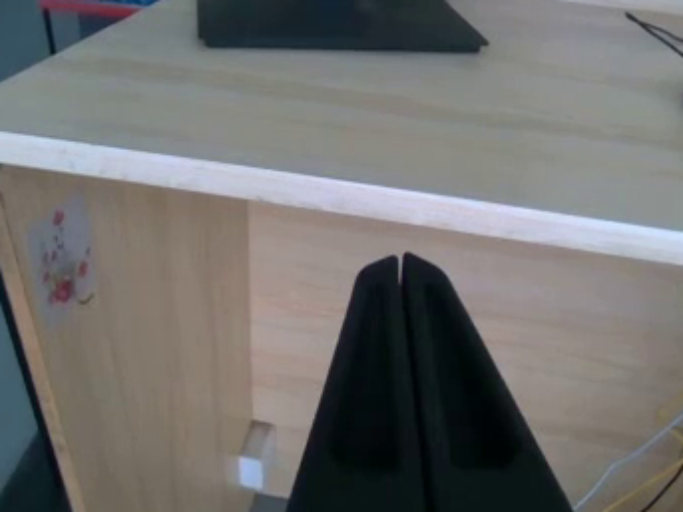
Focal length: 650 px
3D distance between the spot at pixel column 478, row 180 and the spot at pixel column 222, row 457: 0.748 meters
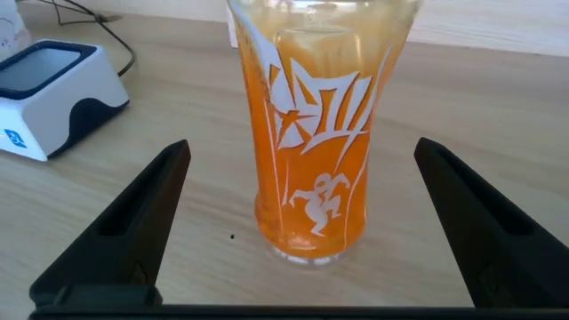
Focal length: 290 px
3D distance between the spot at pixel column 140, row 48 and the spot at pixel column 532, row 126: 0.526 meters
